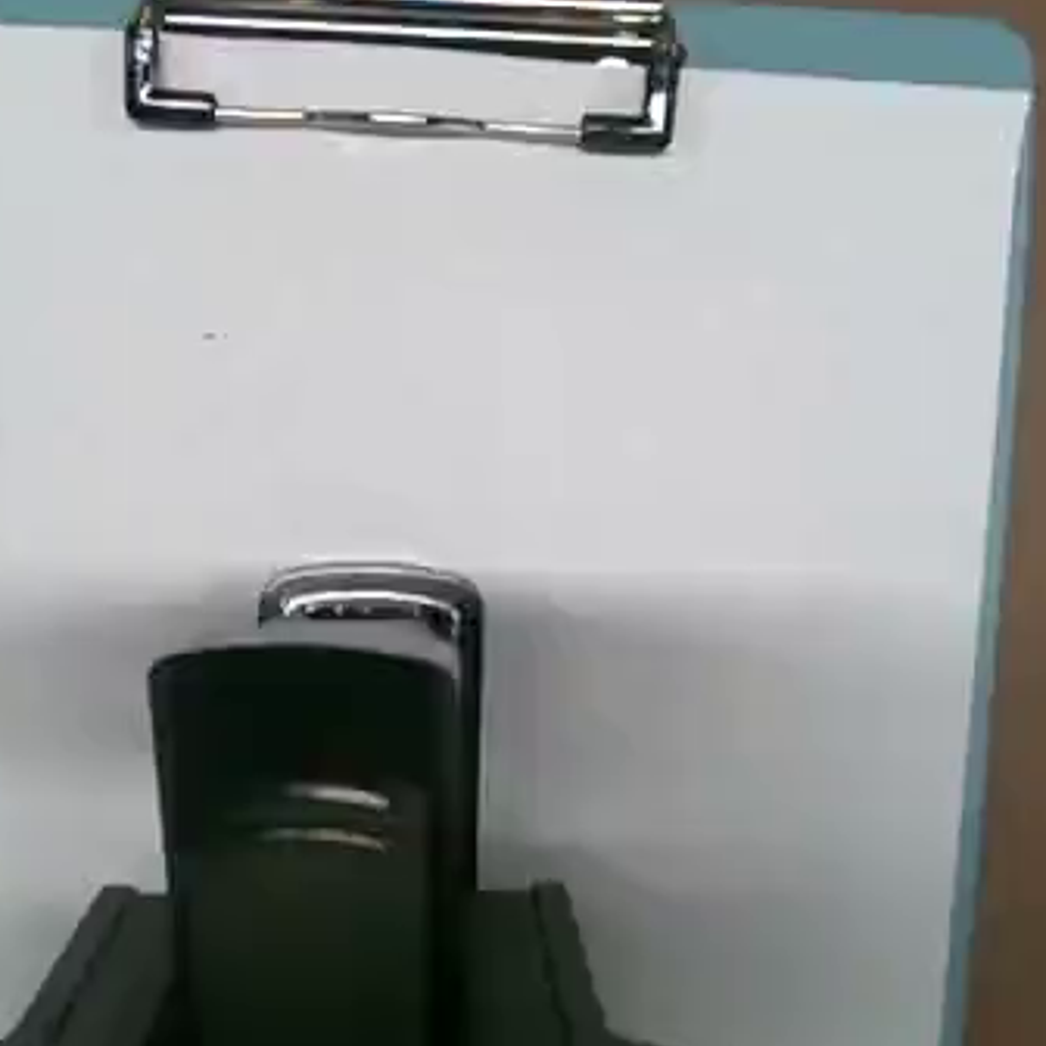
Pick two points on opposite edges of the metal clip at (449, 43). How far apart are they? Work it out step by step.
True size ≈ 9.5 cm
Edge pixels: (129, 26), (682, 57)
Size in the image = √((682 - 129)² + (57 - 26)²) = 554 px
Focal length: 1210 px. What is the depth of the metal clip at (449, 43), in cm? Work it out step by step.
Depth = focal length · true size / size in the image = 1210 · 9.5 / 554 = 20.7 cm
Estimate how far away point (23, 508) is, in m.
0.21
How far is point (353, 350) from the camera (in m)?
0.21
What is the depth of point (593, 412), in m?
0.21
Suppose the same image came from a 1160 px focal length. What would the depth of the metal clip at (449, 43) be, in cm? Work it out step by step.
Depth = focal length · true size / size in the image = 1160 · 9.5 / 554 = 19.9 cm
